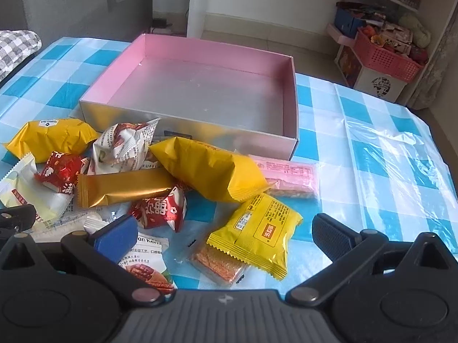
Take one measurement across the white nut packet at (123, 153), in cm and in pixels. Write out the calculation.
Actual span ~ 4.7 cm
Edges: (120, 123), (126, 171)
Span in the image = sqrt((126 - 120)**2 + (171 - 123)**2) = 48 px
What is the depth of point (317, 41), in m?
1.260
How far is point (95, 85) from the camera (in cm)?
30.3
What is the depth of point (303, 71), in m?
1.131
